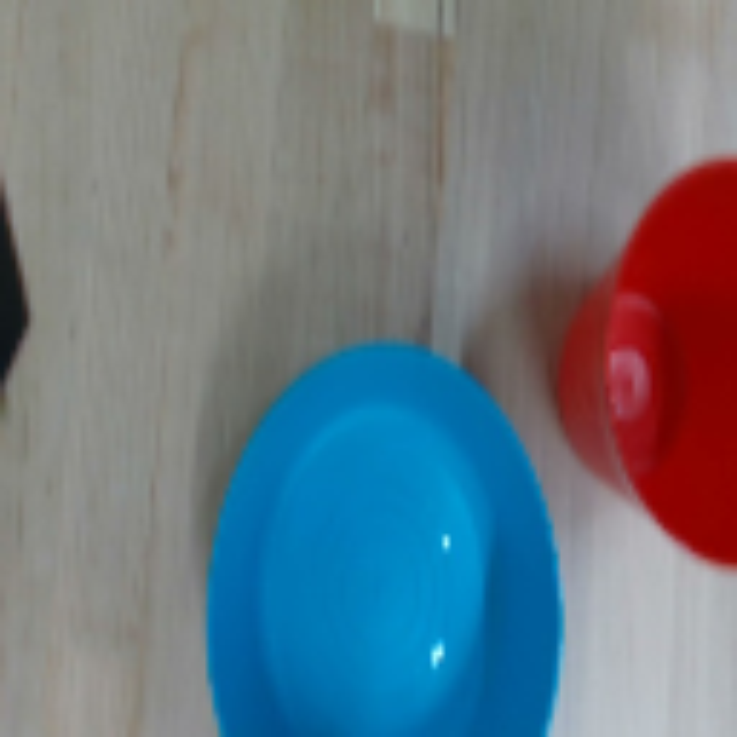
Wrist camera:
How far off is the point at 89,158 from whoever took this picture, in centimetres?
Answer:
28.6
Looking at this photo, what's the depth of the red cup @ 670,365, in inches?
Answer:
10.9
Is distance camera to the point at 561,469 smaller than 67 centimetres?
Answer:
Yes.
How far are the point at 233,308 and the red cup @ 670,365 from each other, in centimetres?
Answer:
17.1
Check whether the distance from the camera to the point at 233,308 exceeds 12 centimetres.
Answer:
Yes.
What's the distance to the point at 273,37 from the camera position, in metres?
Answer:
0.287
